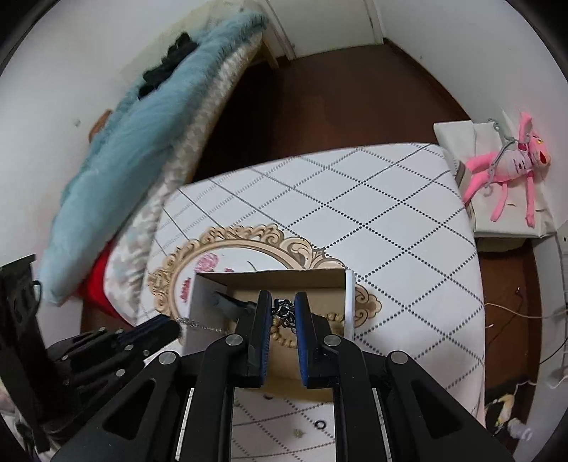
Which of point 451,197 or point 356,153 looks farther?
point 356,153

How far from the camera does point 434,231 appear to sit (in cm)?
22.1

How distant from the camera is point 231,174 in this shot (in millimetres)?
395

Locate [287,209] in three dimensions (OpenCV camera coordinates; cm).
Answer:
(0.7, -4.6, 31.5)

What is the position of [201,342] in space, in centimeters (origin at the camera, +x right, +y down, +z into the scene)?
(-9.8, 12.2, 23.3)

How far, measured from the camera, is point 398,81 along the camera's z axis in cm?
95.0

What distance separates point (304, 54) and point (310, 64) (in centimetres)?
27.6

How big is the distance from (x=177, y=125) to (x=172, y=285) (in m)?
0.455

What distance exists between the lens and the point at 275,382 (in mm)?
206

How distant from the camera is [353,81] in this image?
108.2cm

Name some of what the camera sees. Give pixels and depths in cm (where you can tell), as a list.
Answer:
- black ring (320,424)
- teal blanket (141,141): 43.0 cm
- thin chain (202,323)
- open white cardboard box (350,302): 16.8 cm
- pink plush toy (511,166)
- table (390,231): 24.5 cm

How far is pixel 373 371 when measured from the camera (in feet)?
0.208

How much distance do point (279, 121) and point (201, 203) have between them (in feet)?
3.213

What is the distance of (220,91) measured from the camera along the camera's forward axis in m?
0.722

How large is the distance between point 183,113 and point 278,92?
106.9cm

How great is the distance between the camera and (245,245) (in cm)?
31.9

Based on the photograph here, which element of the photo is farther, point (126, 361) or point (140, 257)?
point (140, 257)
